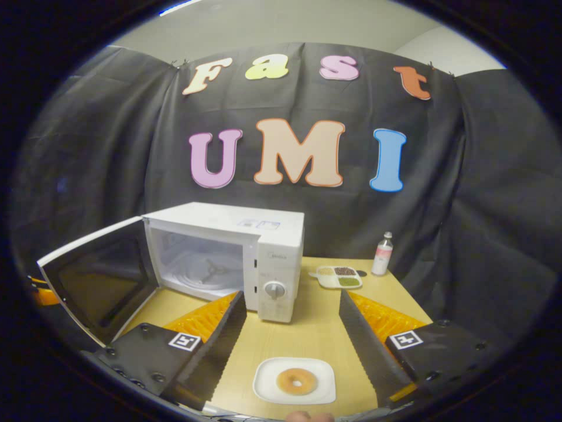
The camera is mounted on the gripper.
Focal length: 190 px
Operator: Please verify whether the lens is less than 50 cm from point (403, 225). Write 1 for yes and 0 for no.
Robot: 0
